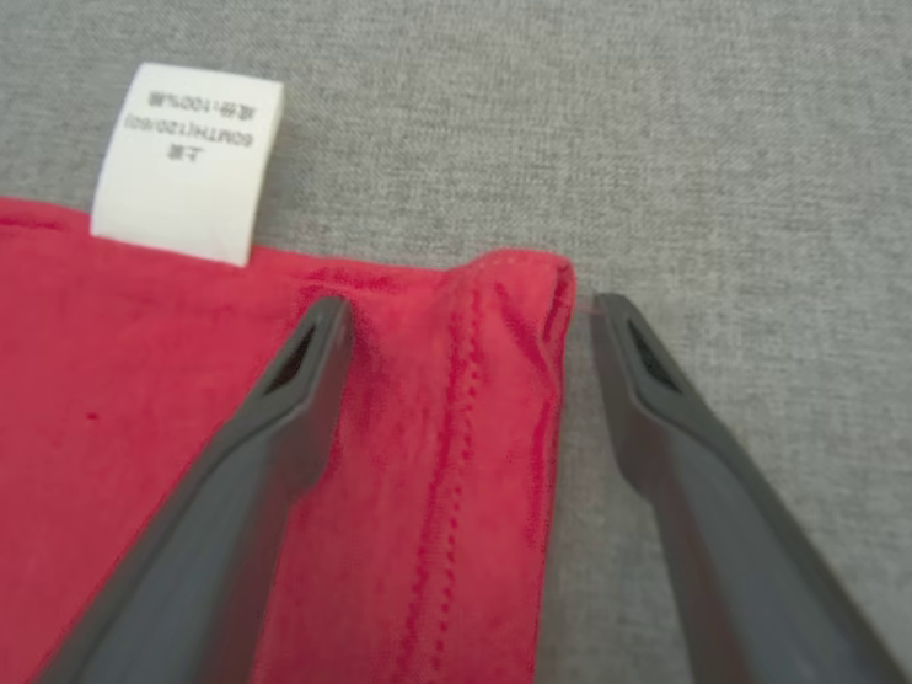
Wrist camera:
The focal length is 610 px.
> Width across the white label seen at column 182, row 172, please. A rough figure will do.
1 in
